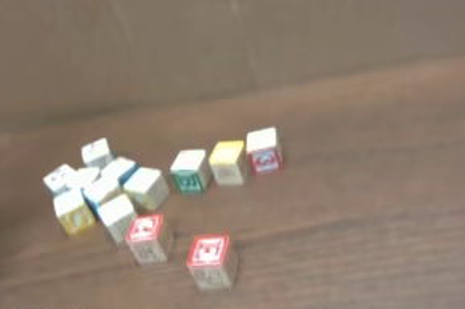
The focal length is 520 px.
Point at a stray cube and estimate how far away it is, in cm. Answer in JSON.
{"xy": [210, 255], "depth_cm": 40.9}
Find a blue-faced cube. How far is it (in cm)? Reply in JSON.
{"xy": [190, 168], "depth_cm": 51.4}
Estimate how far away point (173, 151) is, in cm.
60.3
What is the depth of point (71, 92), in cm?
71.5
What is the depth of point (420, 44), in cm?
58.4
